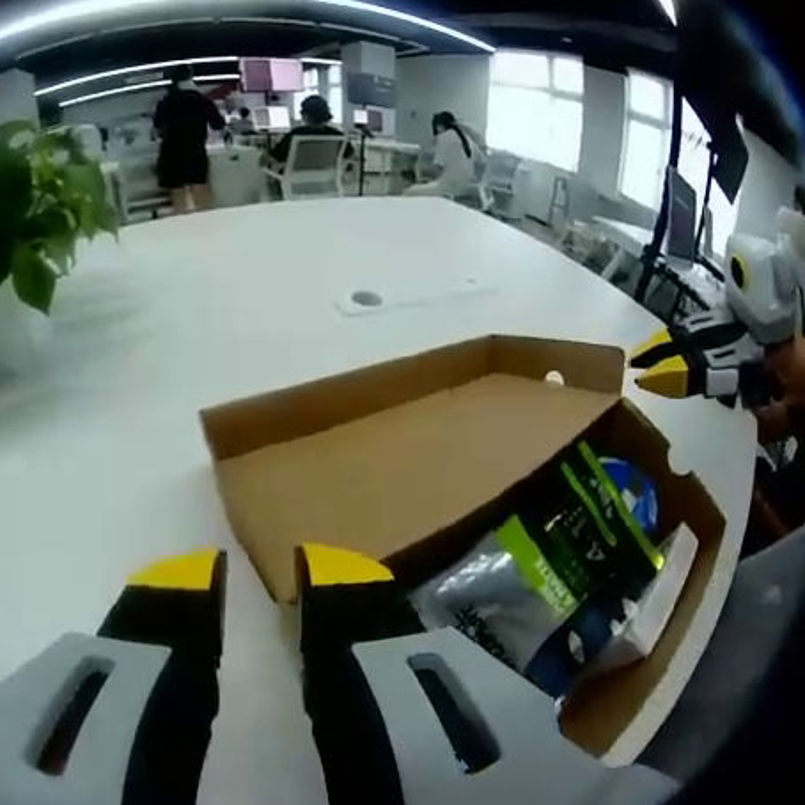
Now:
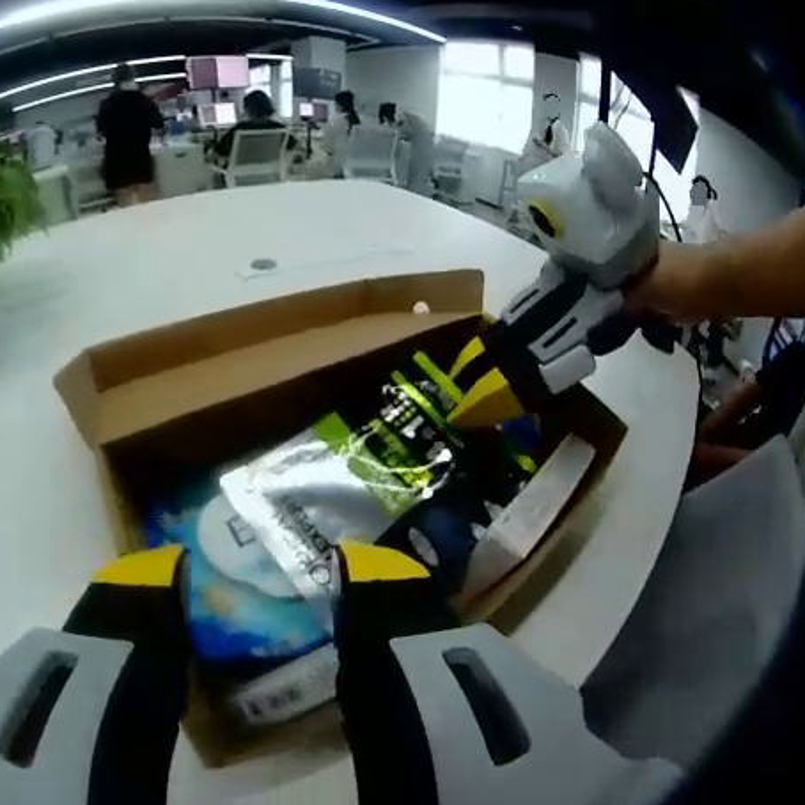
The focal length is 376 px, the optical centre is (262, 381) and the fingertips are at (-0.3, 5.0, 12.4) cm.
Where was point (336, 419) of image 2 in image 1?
[516, 523]
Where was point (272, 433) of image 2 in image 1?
[453, 540]
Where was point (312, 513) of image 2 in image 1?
[488, 619]
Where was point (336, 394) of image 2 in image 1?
[511, 498]
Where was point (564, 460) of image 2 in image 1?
[679, 553]
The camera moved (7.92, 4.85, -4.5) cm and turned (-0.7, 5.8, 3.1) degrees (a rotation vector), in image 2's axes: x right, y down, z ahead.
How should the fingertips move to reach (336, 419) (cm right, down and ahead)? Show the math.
Same point in image 1: (516, 523)
Lens distortion: too large to triangulate
Estimated depth ≈ 22.4 cm
Right of the camera = (x - centre x) · depth / focal length = (336 - 262) · 22.4 / 376 = 4.4 cm
Down from the camera = (y - centre y) · depth / focal length = (419 - 381) · 22.4 / 376 = 2.3 cm
From the fingertips = (right, down, depth) - fingertips = (4.4, 2.3, 22.4) - (-0.3, 5.0, 12.4) = (4.7, -2.7, 10.0) cm
Is that point where the fingertips would close? no
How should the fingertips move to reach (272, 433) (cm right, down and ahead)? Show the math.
Same point in image 1: (453, 540)
Lens distortion: too large to triangulate
Estimated depth ≈ 21.8 cm
Right of the camera = (x - centre x) · depth / focal length = (272 - 262) · 21.8 / 376 = 0.6 cm
Down from the camera = (y - centre y) · depth / focal length = (433 - 381) · 21.8 / 376 = 3.0 cm
From the fingertips = (right, down, depth) - fingertips = (0.6, 3.0, 21.8) - (-0.3, 5.0, 12.4) = (0.9, -2.0, 9.4) cm
Is that point where the fingertips would close? no
